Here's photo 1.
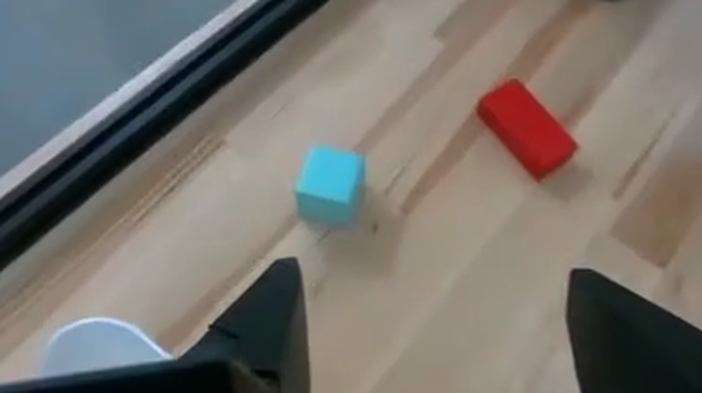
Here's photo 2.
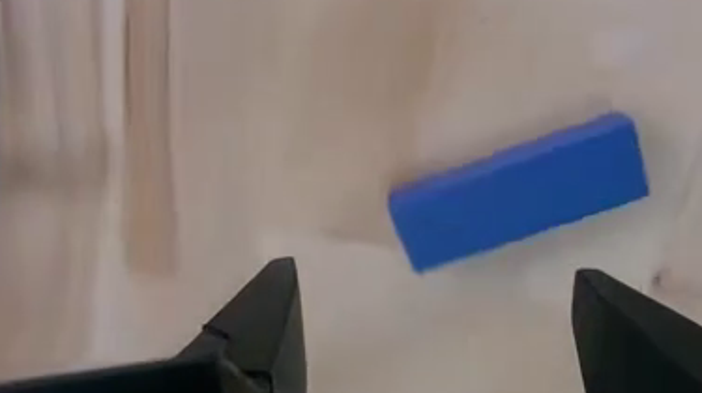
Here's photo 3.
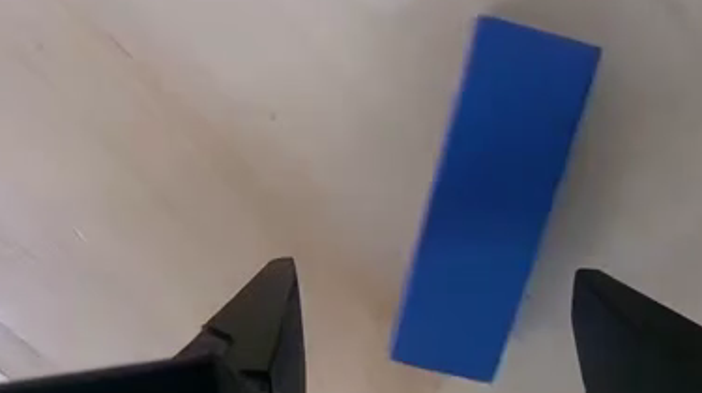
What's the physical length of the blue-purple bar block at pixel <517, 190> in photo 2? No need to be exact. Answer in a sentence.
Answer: I'd guess 77 millimetres.
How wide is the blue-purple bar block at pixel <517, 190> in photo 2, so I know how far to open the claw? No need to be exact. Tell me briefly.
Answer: About 27 millimetres across.
